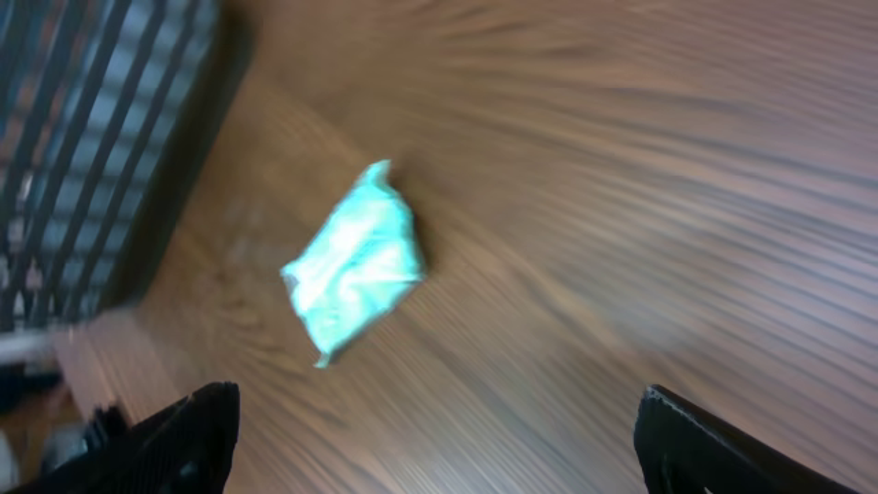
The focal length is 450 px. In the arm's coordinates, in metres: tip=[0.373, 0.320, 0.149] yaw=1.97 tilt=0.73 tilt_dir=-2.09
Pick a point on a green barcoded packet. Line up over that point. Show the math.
Green barcoded packet: pixel (358, 268)
Where the gripper would land: (581, 347)
Gap right in the image ≈ -0.127 m
Gap up in the image ≈ 0.044 m
Image right, in the arm's axes = (cos(yaw), sin(yaw)) = (cos(1.97), sin(1.97)) = (-0.389, 0.921)
Image up, in the arm's axes = (-sin(yaw), cos(yaw)) = (-0.921, -0.389)
Move = gap right · image right + gap up · image up = -0.127 · (-0.389, 0.921) + 0.044 · (-0.921, -0.389) = (0.009, -0.134) m
New position = tip + move = (0.373, 0.320) + (0.009, -0.134) = (0.382, 0.186) m
Distance to move = √(0.009² + (-0.134)²) = 0.134 m
Lined up before the move (within 0.02 m)? 0.134 ≥ 0.02, so no
